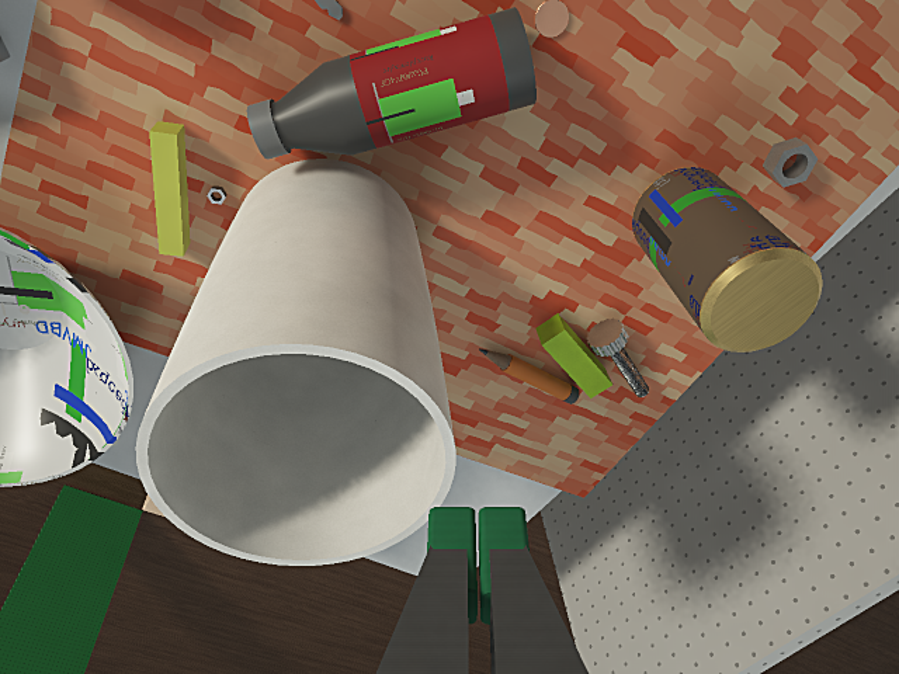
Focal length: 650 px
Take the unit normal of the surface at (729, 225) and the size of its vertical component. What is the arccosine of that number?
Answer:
90 deg
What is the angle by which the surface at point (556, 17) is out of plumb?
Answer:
90 deg
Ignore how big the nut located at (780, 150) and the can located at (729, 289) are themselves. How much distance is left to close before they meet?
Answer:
3cm
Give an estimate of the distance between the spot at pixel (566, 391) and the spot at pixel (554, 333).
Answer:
6cm
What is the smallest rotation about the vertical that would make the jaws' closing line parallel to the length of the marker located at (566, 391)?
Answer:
35 deg
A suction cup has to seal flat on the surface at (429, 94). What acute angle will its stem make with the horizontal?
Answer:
87 deg
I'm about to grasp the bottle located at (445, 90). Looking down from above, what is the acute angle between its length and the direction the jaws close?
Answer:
13 deg
